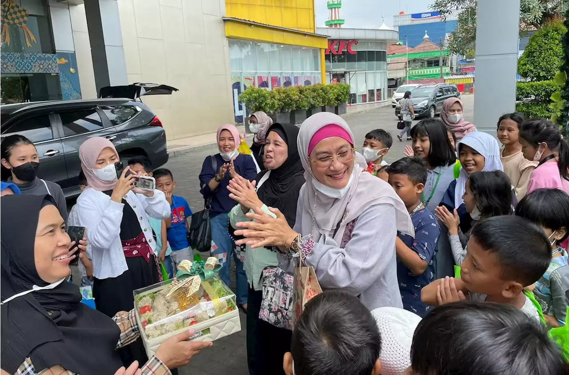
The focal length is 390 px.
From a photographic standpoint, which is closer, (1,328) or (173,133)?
(1,328)

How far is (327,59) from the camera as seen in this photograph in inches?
1180

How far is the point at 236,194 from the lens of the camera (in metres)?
1.91

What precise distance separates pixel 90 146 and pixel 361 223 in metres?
2.17

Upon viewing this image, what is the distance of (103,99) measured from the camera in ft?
23.6

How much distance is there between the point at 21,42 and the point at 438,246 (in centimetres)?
1262

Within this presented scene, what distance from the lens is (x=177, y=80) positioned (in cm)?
1476

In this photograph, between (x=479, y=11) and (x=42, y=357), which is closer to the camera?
(x=42, y=357)

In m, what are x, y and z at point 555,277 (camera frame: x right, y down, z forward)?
(1.31, 0.43, 1.91)

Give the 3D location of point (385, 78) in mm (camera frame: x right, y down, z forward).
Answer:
(8621, -9287, 33688)

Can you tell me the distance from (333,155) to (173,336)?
108 centimetres

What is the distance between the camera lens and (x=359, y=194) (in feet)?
5.84

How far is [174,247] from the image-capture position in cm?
390

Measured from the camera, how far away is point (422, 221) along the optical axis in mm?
2500

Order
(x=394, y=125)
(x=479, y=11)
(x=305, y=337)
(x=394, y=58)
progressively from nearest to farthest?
(x=305, y=337)
(x=479, y=11)
(x=394, y=125)
(x=394, y=58)

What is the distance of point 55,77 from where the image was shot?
37.9ft

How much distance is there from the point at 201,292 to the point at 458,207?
2.11 meters

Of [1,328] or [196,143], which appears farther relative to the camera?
[196,143]

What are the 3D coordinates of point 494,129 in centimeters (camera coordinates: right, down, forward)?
(314, -87, 588)

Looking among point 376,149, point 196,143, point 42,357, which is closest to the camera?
point 42,357

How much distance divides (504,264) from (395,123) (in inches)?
707

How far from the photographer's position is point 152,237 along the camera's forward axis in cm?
284

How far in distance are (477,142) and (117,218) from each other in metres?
2.83
